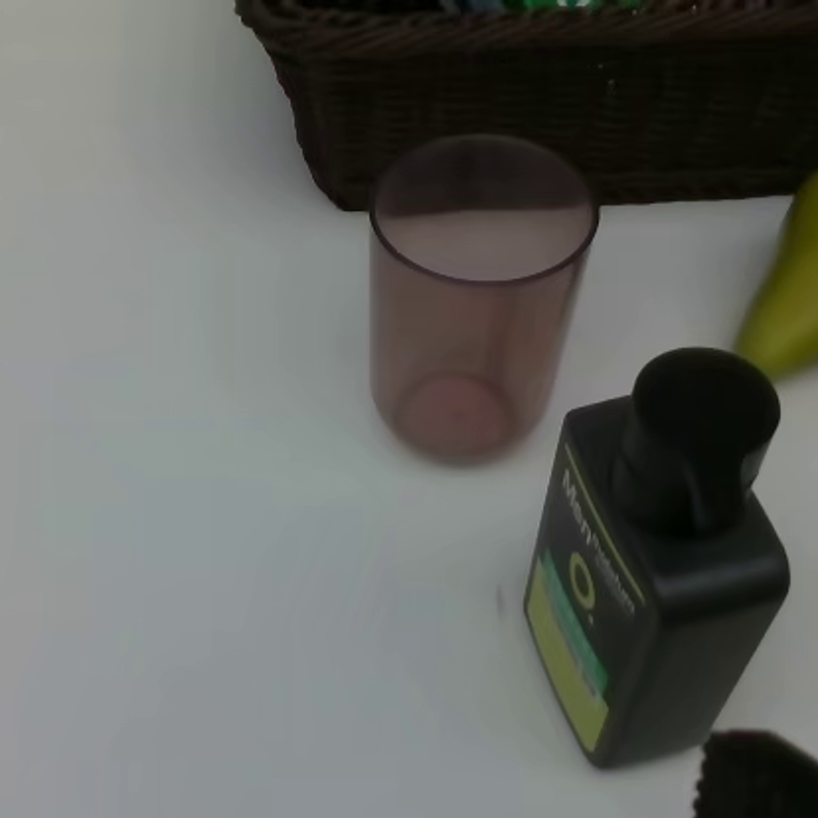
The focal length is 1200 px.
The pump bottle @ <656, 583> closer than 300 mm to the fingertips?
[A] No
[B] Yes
[B]
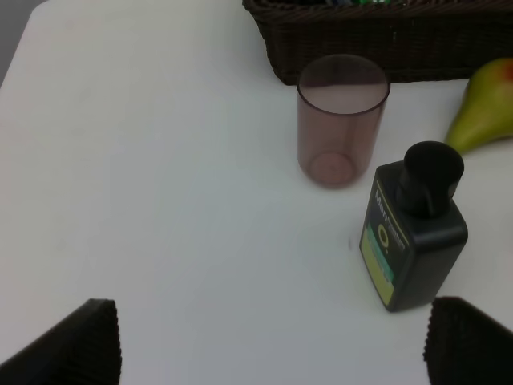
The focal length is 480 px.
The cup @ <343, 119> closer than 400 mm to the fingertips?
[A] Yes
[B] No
[A]
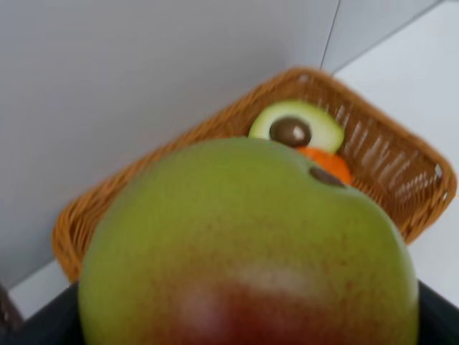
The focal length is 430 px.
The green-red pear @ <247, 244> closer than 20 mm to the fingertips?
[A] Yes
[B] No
[B]
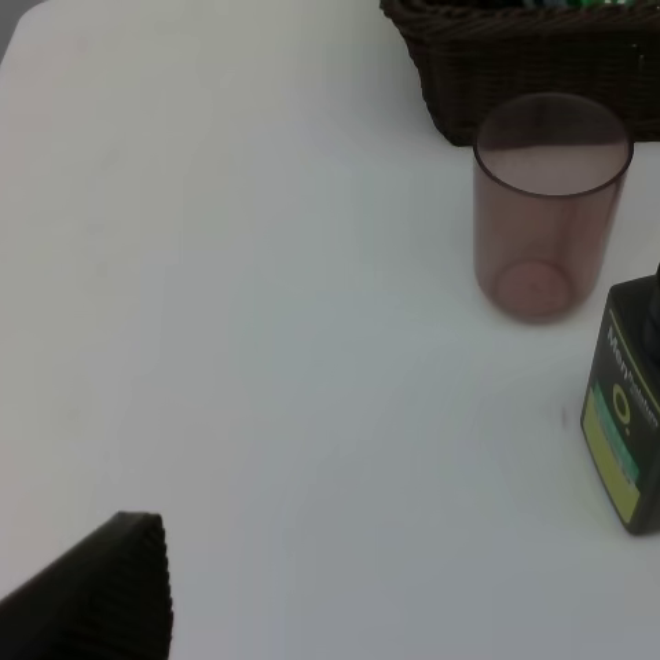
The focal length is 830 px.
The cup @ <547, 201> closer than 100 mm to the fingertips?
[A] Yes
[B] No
[B]
